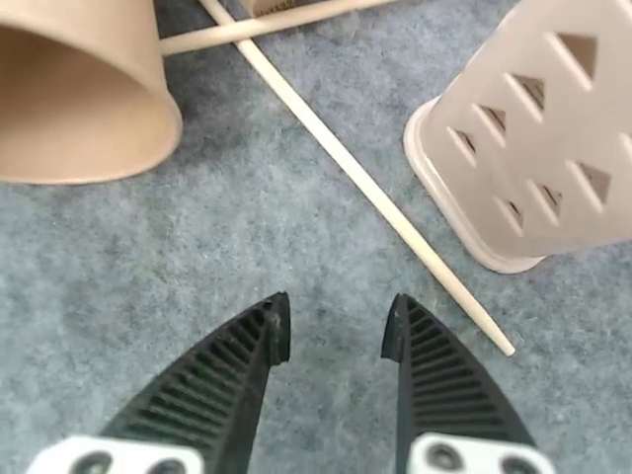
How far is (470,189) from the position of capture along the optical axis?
0.500ft

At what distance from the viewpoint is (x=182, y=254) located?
0.143 m

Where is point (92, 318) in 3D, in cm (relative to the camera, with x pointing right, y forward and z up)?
(-7.0, 13.5, -2.4)

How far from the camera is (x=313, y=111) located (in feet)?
0.533

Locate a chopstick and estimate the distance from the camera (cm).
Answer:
[365,187], 15.8 cm

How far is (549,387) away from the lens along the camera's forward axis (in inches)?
6.21

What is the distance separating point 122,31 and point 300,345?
0.100 metres

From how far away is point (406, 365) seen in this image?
0.100 metres

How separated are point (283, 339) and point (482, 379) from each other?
0.168 feet

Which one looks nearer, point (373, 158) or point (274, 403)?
point (274, 403)

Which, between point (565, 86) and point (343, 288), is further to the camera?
point (343, 288)

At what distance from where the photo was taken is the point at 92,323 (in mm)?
135

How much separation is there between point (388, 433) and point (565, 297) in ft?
0.272

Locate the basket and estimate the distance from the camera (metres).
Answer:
(533, 148), 0.118 metres

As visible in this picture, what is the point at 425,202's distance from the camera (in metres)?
0.163

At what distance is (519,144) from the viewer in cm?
12.2

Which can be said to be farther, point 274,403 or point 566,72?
point 274,403

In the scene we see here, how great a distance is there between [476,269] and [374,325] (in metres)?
0.044

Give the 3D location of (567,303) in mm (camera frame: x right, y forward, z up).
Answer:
(90, 166, -24)
